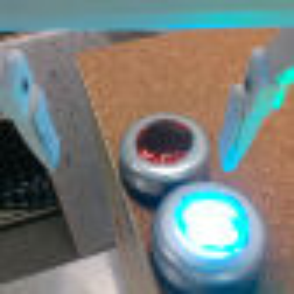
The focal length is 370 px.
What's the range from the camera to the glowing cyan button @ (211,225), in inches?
about 8.3 inches
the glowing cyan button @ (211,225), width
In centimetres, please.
about 4.0 centimetres
